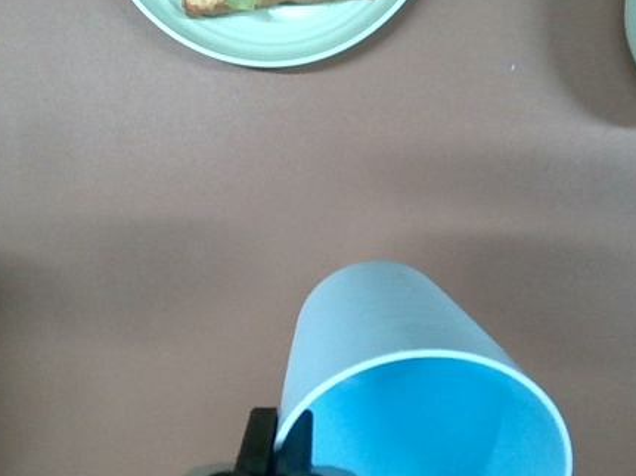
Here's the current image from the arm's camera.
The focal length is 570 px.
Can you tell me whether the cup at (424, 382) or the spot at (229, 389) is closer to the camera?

The cup at (424, 382)

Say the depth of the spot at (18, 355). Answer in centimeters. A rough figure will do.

Approximately 40 cm

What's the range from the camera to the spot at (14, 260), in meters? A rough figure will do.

Approximately 0.38 m

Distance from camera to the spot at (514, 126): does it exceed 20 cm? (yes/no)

Yes

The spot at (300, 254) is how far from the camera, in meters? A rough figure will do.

Approximately 0.38 m

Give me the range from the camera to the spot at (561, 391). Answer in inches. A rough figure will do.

Approximately 15 in

